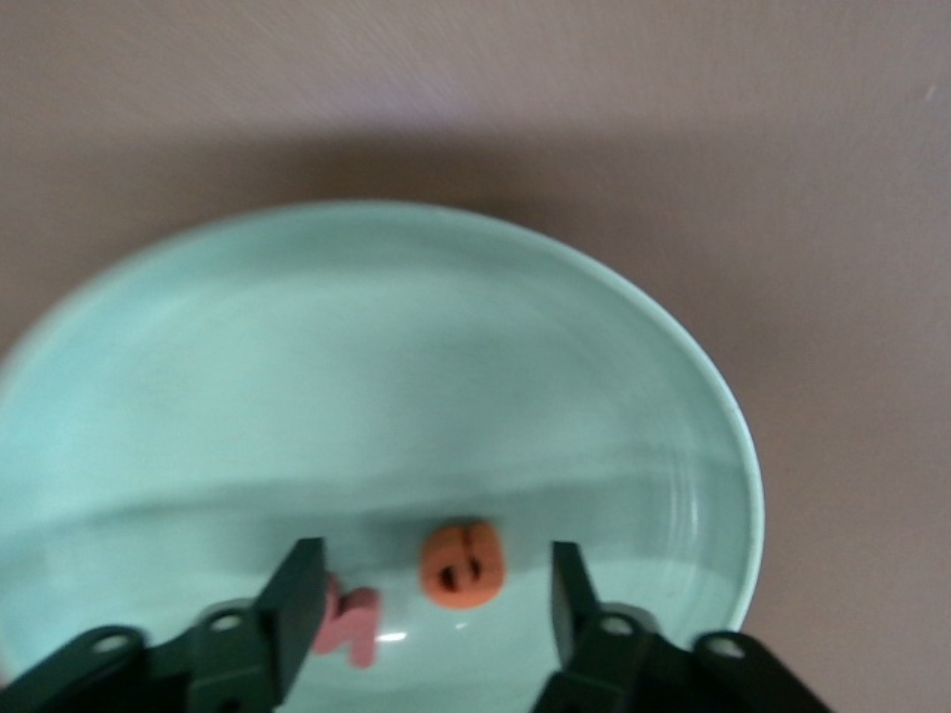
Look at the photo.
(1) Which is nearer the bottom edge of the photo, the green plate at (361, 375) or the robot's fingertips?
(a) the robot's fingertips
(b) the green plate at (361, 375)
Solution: a
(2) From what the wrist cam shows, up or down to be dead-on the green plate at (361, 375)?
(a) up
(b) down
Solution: a
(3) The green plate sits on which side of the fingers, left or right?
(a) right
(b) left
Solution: b
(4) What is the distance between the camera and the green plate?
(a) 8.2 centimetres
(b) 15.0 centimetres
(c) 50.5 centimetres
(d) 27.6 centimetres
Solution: b
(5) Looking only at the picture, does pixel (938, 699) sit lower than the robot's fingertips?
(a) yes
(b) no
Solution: a
